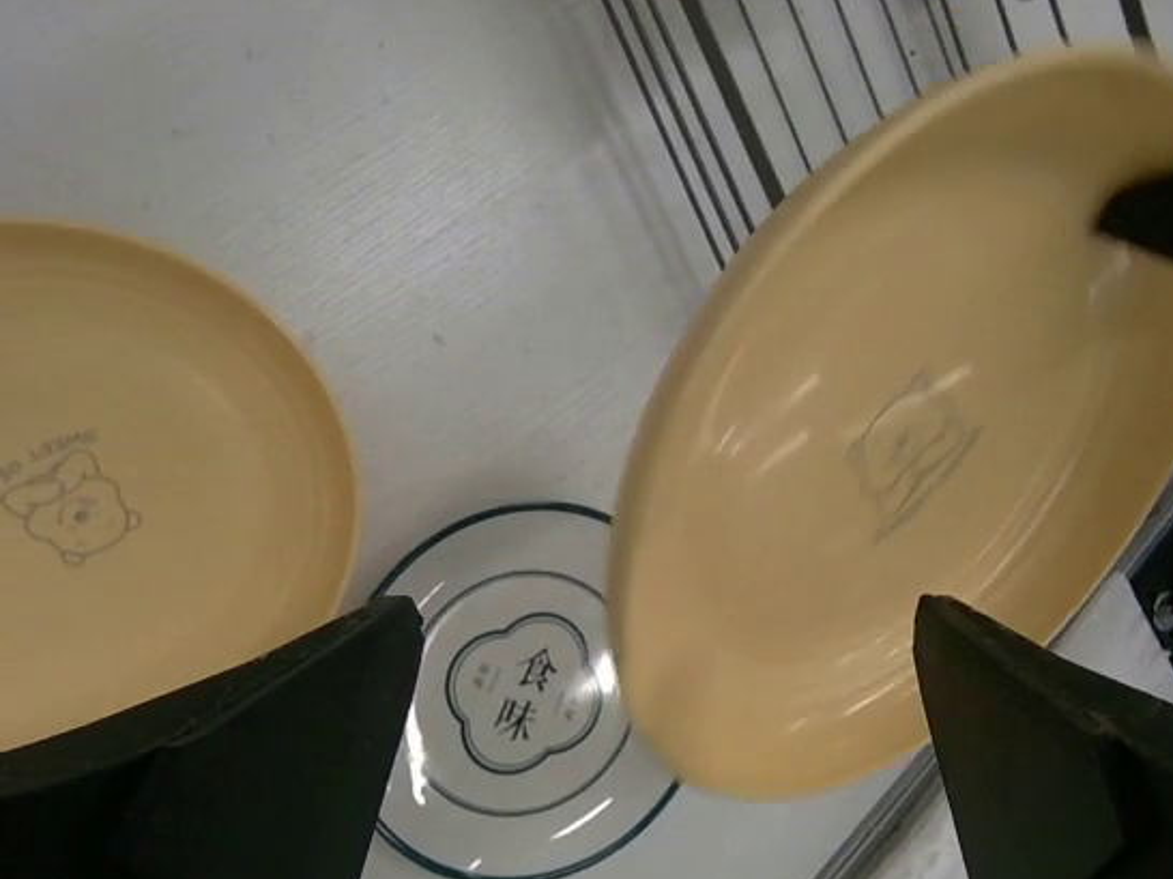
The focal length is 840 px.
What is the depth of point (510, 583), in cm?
39.5
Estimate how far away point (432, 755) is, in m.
0.378
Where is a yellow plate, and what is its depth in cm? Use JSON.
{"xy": [933, 392], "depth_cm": 21.9}
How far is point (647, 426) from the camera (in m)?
0.153
